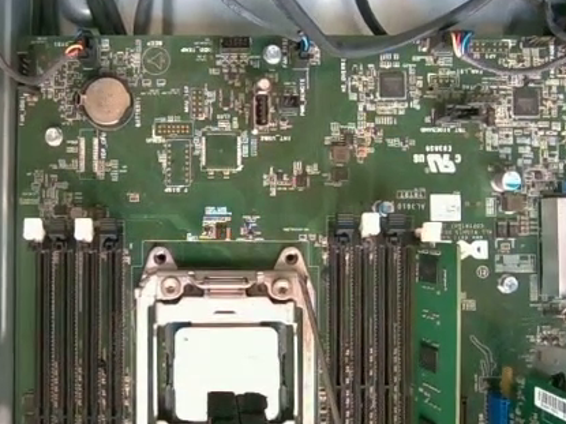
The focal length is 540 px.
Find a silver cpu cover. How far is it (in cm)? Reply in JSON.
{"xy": [217, 330], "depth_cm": 22.2}
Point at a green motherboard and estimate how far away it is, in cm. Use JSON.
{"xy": [408, 167], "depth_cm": 23.1}
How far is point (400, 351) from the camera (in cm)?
22.7
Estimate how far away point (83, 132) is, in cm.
23.3
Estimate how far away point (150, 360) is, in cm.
22.8
